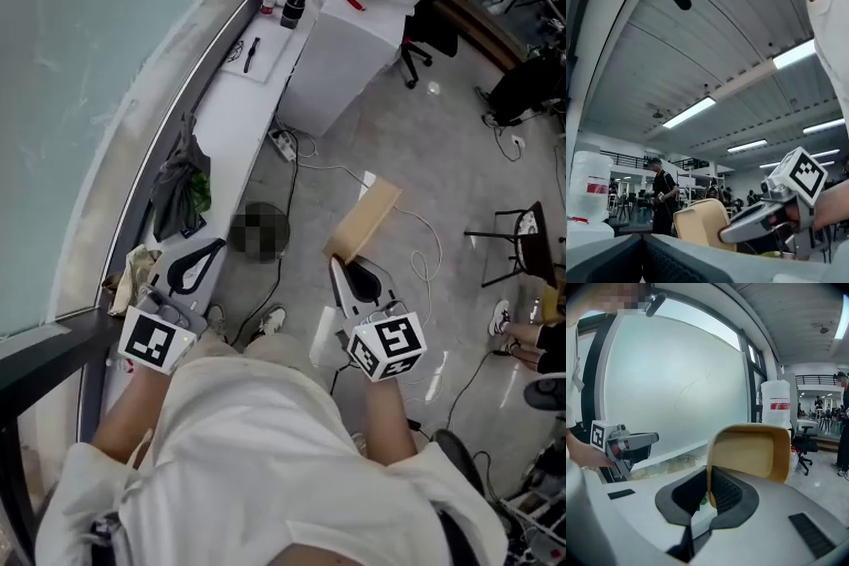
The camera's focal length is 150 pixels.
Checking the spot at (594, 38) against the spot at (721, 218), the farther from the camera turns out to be the spot at (594, 38).
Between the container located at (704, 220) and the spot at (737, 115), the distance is 3.61 m.
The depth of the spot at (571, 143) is 1.54 m.
